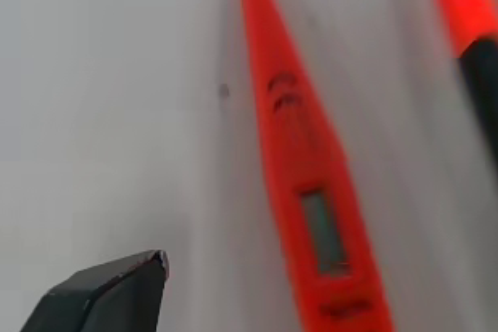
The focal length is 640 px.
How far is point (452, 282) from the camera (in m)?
0.134
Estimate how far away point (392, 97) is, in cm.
13.7
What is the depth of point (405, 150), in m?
0.136
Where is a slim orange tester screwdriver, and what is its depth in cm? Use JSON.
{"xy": [327, 255], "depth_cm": 12.5}
